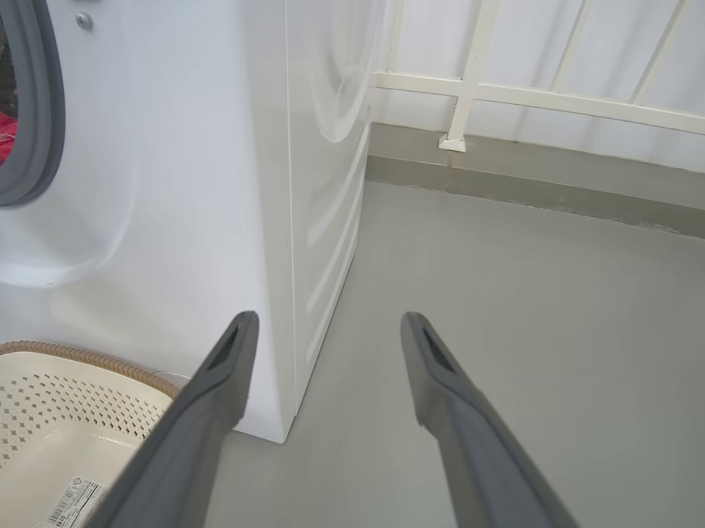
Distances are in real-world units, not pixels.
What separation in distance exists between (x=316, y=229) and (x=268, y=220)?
130mm

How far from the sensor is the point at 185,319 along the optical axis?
280 mm

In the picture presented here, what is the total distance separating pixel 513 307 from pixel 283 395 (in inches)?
17.76

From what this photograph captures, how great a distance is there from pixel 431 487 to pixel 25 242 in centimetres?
48.7

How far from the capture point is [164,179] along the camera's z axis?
194mm

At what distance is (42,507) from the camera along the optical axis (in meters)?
0.35

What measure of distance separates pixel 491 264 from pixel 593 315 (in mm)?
183

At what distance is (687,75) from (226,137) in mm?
1129

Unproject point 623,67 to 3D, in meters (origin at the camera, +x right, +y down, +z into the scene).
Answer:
(0.619, -0.452, 0.854)

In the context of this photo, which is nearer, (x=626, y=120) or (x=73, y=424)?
(x=73, y=424)

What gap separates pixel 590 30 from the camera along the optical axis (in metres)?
0.82

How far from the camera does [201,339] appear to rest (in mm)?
294

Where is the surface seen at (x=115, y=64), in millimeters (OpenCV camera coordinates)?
(-124, -105, 173)

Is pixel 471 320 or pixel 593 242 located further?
pixel 593 242

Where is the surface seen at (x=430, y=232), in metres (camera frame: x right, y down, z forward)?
(0.162, -0.067, 0.779)

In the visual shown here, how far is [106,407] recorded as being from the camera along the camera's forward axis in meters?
0.38

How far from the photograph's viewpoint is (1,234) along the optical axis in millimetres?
290

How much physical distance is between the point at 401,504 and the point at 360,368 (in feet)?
0.56

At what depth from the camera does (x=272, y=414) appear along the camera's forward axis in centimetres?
35.6

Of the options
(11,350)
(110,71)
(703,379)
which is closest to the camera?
(110,71)

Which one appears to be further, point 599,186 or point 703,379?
point 599,186

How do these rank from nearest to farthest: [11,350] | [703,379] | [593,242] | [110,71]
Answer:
1. [110,71]
2. [11,350]
3. [703,379]
4. [593,242]

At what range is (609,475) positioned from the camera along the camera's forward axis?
0.45m
